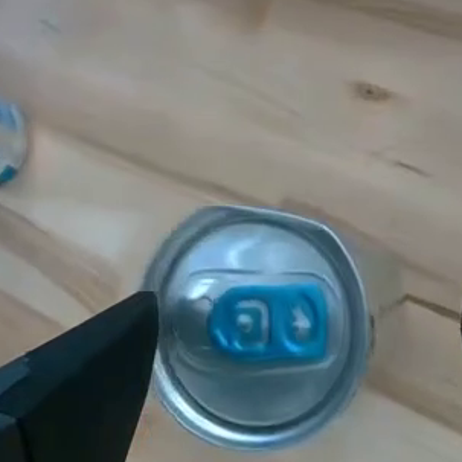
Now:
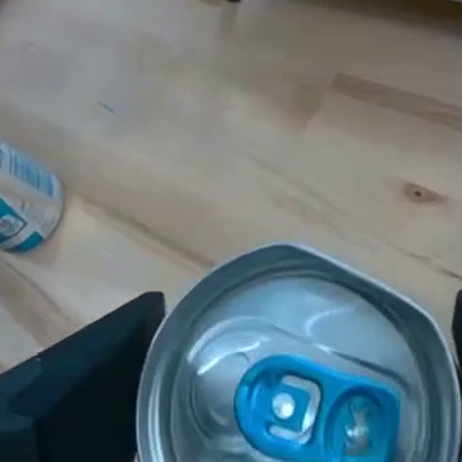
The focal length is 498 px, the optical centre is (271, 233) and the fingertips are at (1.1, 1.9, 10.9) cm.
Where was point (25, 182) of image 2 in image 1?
out of view
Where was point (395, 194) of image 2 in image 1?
[349, 94]
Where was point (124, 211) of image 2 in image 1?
[90, 136]
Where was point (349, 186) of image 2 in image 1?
[306, 91]
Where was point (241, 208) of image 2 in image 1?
[205, 121]
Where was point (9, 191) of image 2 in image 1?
out of view
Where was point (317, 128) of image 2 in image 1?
[270, 33]
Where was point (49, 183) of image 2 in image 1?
[11, 116]
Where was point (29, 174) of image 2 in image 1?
out of view
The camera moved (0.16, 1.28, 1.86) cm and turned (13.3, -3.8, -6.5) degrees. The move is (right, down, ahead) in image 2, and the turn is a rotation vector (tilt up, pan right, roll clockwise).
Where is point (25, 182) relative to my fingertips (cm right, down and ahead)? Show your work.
Match in image 1: out of view, so can't triangulate
Depth by eye: about 25.6 cm
Right of the camera: about -12.8 cm
Down from the camera: about -2.7 cm
Offset = (right, down, depth) - fingertips = (-12.8, -2.7, 25.6) - (1.1, 1.9, 10.9) = (-13.9, -4.6, 14.7) cm
Would closing now pinch that exact spot? no
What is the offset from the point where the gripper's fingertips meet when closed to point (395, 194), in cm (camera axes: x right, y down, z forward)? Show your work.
Match in image 1: (349, 94)
Lens distortion: small
Corrected for the turn = (349, 94) rotated by (-13.3, 3.8, 6.5) degrees = (389, 223)
Disparity in y = 223 - 194 = 29 px
Pixels from centre = 223 - 233 = -10 px
Depth = (focal length * move down - pixels from centre * move ahead) / disparity = (498 * 1.28 - (-10) * 1.86) / 29 = (637.44 - (-18.6)) / 29 = 656.04 / 29 = 22.6 cm
Right of the camera = (x - centre x) * depth / focal length = (395 - 271) * 22.6 / 498 = 5.6 cm
Down from the camera = (y - centre y) * depth / focal length = (194 - 233) * 22.6 / 498 = -1.8 cm
Offset = (right, down, depth) - fingertips = (5.6, -1.8, 22.6) - (1.1, 1.9, 10.9) = (4.5, -3.7, 11.7) cm
Would closing now pinch that exact spot? no
